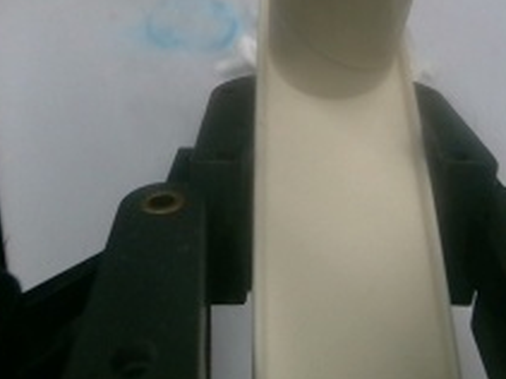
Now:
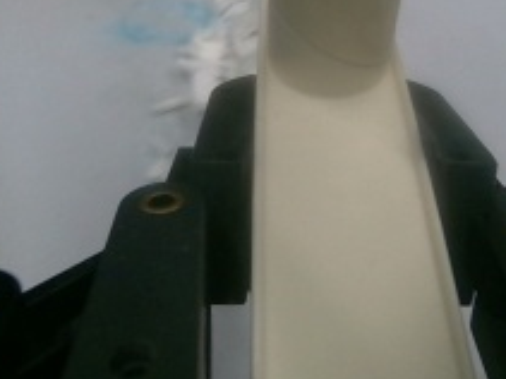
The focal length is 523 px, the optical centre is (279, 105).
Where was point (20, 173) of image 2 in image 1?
[44, 193]
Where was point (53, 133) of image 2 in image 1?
[78, 148]
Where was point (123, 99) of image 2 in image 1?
[149, 111]
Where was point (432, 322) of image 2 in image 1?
moved
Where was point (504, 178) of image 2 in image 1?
out of view
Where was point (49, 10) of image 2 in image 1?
[70, 7]
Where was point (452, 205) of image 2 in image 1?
on the gripper
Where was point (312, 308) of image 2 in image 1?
moved
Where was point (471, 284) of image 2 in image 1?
on the gripper
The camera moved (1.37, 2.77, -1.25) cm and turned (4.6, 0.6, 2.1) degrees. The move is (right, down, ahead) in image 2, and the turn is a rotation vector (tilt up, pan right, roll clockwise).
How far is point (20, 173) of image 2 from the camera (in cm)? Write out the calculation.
In image 1: (44, 193)
Lens distortion: small
Without the rotation = (44, 193) rotated by (-4.6, -0.6, -2.1) degrees = (37, 246)
Disparity in y = 246 - 173 = 73 px
Pixels from centre = 246 - 105 = 141 px
Depth = (focal length * move down - pixels from centre * move ahead) / disparity = (523 * 2.77 - 141 * (-1.25)) / 73 = (1448.71 - (-176.25)) / 73 = 1624.96 / 73 = 22.3 cm
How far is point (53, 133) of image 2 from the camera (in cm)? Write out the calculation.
In image 1: (78, 148)
Lens distortion: small
Without the rotation = (78, 148) rotated by (-4.6, -0.6, -2.1) degrees = (72, 198)
Disparity in y = 198 - 133 = 65 px
Pixels from centre = 198 - 105 = 93 px
Depth = (focal length * move down - pixels from centre * move ahead) / disparity = (523 * 2.77 - 93 * (-1.25)) / 65 = (1448.71 - (-116.25)) / 65 = 1564.96 / 65 = 24.1 cm
